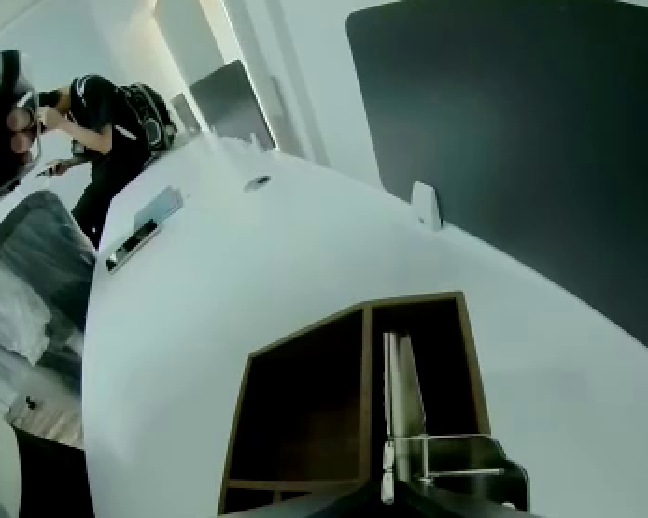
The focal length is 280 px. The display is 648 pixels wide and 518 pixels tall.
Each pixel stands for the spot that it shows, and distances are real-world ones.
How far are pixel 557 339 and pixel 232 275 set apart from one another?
0.43 m

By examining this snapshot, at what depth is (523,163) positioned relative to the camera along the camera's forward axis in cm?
21.5

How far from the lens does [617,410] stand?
13.2 cm

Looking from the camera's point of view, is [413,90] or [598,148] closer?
[598,148]

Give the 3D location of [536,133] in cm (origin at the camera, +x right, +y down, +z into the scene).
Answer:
(16.1, -11.2, 18.9)

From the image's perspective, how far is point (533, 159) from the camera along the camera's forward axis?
0.669 feet

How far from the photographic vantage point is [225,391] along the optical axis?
294mm

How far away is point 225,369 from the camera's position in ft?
1.04

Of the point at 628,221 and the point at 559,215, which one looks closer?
the point at 628,221

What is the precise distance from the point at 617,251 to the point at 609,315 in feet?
0.24

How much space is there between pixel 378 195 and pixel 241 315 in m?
0.28

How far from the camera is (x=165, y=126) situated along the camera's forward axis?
1.66m

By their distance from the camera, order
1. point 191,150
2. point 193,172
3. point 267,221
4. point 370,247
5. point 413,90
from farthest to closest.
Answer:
point 191,150
point 193,172
point 267,221
point 370,247
point 413,90

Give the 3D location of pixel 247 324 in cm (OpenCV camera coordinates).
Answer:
(-10.0, 8.0, 35.6)

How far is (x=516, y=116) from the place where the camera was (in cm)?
19.9

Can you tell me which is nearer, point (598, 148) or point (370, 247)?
point (598, 148)

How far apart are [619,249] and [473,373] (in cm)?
18.6

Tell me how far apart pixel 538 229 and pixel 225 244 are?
1.575 ft

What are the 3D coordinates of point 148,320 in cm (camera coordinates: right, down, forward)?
(-30.3, 8.9, 45.4)

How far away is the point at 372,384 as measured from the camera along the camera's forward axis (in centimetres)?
12.6

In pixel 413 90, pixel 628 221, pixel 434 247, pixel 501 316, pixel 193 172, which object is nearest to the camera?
pixel 628 221

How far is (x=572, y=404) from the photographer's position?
15.4cm

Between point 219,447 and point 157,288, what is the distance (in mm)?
358
